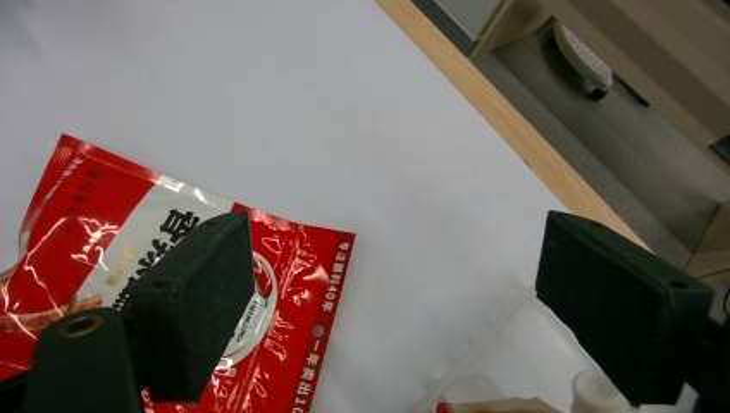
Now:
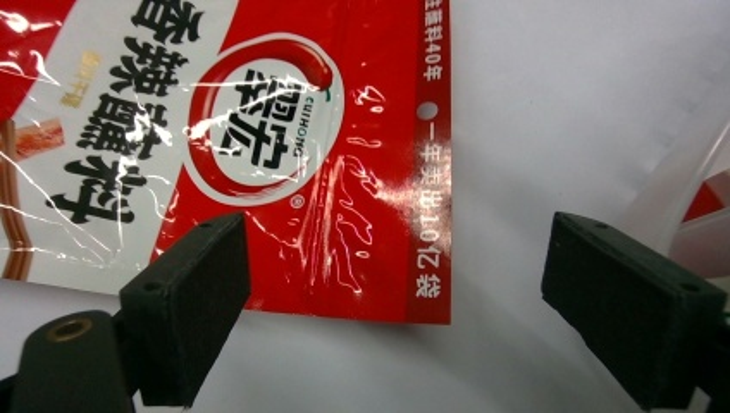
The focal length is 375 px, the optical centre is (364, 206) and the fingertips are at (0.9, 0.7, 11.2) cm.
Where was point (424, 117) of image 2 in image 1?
[314, 335]
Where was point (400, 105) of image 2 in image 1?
[304, 323]
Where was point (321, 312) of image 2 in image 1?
out of view
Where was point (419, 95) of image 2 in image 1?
[315, 320]
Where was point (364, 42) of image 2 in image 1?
[295, 270]
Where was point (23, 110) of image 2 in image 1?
[82, 288]
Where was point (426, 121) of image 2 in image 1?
[315, 338]
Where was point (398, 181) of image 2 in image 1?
[291, 371]
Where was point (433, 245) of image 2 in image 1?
out of view
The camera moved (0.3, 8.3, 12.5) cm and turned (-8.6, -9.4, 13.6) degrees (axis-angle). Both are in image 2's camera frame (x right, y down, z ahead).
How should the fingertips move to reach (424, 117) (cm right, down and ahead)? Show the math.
Match in image 1: (314, 335)
Lens distortion: small
Without the rotation = (314, 335) rotated by (8.6, 9.4, -13.6) degrees = (400, 275)
Shift in y = 275 - 117 = 158 px
Pixels from centre = 275 - 206 = 69 px
Depth = (focal length * move down - pixels from centre * move ahead) / shift = (375 * 8.3 - 69 * 12.5) / 158 = (3112.5 - 862.5) / 158 = 2250 / 158 = 14.2 cm
Right of the camera = (x - centre x) * depth / focal length = (424 - 364) * 14.2 / 375 = 2.3 cm
Down from the camera = (y - centre y) * depth / focal length = (117 - 206) * 14.2 / 375 = -3.4 cm
Offset = (right, down, depth) - fingertips = (2.3, -3.4, 14.2) - (0.9, 0.7, 11.2) = (1.4, -4.1, 3.0) cm
Between the fingers? no
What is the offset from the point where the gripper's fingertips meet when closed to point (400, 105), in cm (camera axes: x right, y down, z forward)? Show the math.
Match in image 1: (304, 323)
Lens distortion: small
Without the rotation = (304, 323) rotated by (8.6, 9.4, -13.6) degrees = (388, 266)
Shift in y = 266 - 105 = 161 px
Pixels from centre = 266 - 206 = 60 px
Depth = (focal length * move down - pixels from centre * move ahead) / shift = (375 * 8.3 - 60 * 12.5) / 161 = (3112.5 - 750) / 161 = 2362.5 / 161 = 14.7 cm
Right of the camera = (x - centre x) * depth / focal length = (400 - 364) * 14.7 / 375 = 1.4 cm
Down from the camera = (y - centre y) * depth / focal length = (105 - 206) * 14.7 / 375 = -4.0 cm
Offset = (right, down, depth) - fingertips = (1.4, -4.0, 14.7) - (0.9, 0.7, 11.2) = (0.5, -4.7, 3.5) cm
Between the fingers? no
